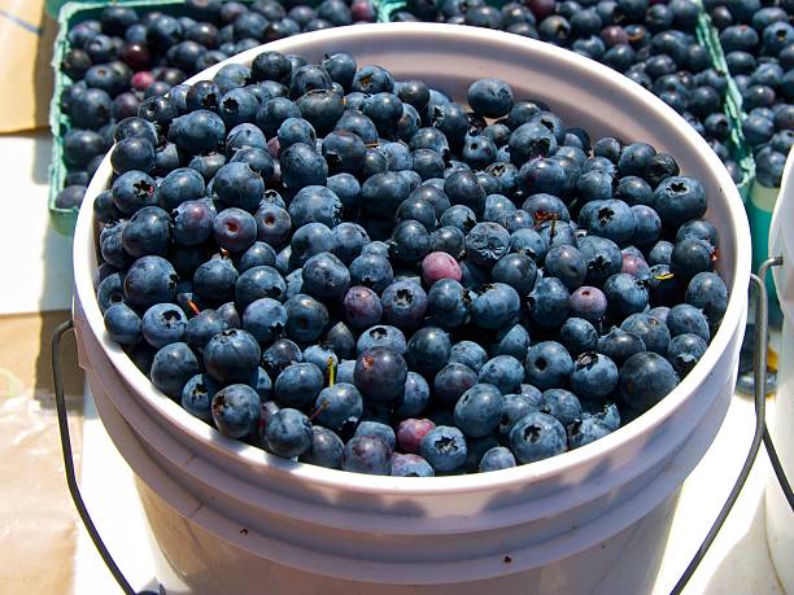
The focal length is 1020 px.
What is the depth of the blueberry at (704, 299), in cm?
35.4
